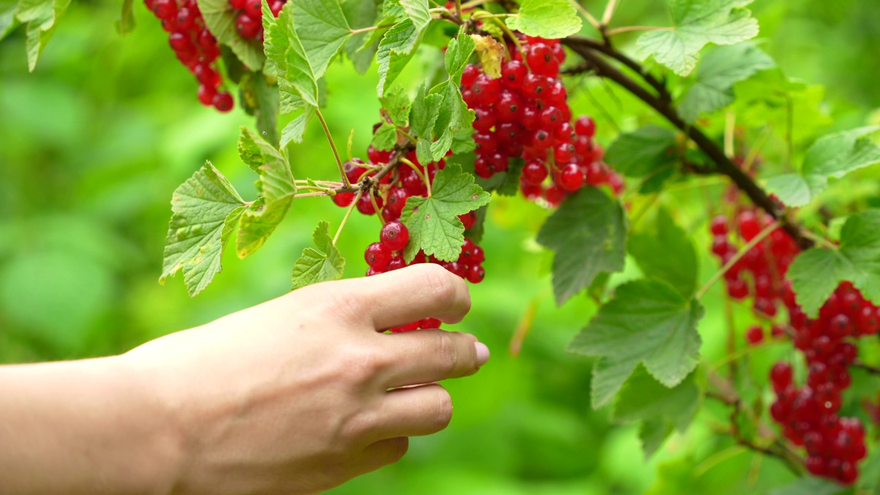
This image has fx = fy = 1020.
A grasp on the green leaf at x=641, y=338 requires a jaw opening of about 2.3 inches.
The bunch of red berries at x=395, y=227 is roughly 1.8 inches across.
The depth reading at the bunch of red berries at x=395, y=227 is 14.5 inches.
